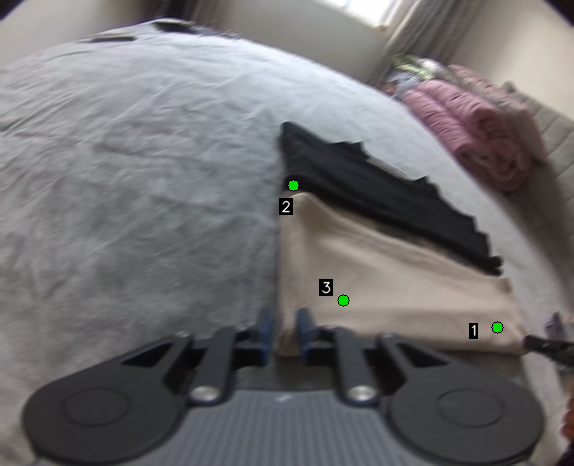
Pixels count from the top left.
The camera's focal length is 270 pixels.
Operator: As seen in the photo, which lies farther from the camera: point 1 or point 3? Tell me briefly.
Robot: Looking at point 1 and point 3, the one further back is point 1.
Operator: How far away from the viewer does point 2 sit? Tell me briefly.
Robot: The camera is separated from point 2 by 24.9cm.
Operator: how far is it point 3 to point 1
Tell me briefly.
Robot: The distance of point 3 from point 1 is about 21.2cm.
